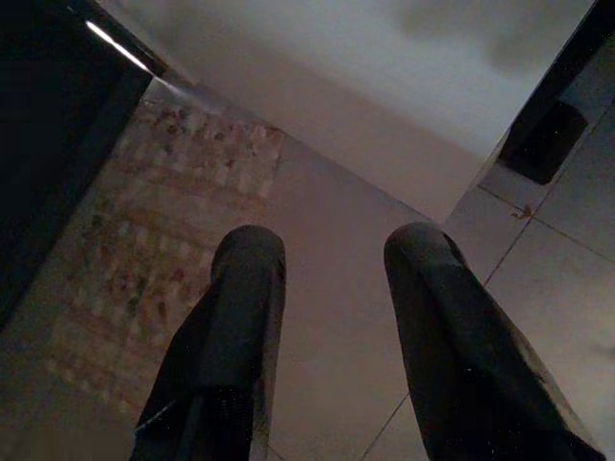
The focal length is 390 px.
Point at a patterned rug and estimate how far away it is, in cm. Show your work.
Location: (186, 177)
Edge pixels: (68, 382), (224, 118)
Size in the image = √((224 − 68)² + (382 − 118)²) = 307 px
Actual size ≈ 62.3 cm
Distance = focal length × actual size / size in the image = 390 × 62.3 / 307 = 79.1 cm
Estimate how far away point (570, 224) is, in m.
0.577
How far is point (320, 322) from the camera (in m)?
0.658
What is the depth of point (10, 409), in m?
0.822
